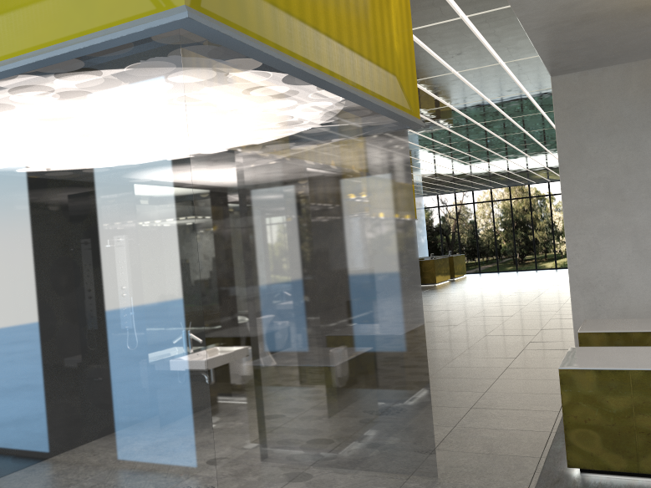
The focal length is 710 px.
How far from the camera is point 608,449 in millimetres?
7964

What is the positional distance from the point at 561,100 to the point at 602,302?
143 inches

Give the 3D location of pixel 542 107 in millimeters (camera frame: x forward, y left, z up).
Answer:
(20515, -5617, 3634)

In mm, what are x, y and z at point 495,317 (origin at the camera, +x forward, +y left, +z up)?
(23957, -5193, -2341)

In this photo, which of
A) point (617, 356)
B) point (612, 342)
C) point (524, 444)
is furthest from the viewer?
point (612, 342)

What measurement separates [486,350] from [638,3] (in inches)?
358

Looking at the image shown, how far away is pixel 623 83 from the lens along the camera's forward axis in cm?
1350

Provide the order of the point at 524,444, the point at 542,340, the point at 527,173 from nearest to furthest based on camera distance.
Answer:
the point at 524,444 < the point at 542,340 < the point at 527,173

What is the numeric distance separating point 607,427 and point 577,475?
64cm

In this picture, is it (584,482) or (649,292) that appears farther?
(649,292)

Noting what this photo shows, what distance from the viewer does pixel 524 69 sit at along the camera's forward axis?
1555 cm

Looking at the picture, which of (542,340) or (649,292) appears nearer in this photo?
(649,292)

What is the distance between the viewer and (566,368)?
8.09 m

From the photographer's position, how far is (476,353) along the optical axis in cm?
1681

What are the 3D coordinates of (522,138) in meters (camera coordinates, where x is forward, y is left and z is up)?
(26.69, -6.66, 3.68)

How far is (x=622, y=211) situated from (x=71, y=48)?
1160cm

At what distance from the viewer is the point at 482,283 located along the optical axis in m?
41.8

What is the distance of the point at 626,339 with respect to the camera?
35.1 feet

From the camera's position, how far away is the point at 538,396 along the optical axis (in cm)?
1212

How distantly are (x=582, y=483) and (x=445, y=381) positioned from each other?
19.2 feet

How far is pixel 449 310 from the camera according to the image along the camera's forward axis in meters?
27.4

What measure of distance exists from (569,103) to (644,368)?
23.3 ft
